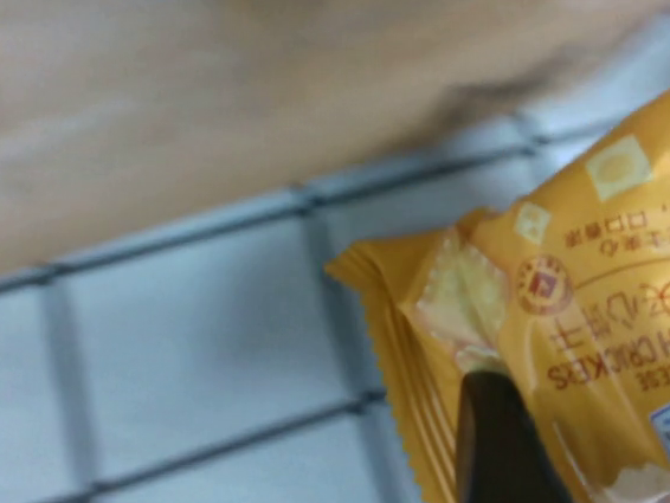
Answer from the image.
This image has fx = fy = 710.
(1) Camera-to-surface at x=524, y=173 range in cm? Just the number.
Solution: 22
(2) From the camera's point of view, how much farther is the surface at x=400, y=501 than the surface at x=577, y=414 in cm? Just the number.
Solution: 10
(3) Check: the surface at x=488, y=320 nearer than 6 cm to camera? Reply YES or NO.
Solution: NO
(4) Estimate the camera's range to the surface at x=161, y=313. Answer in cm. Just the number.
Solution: 20
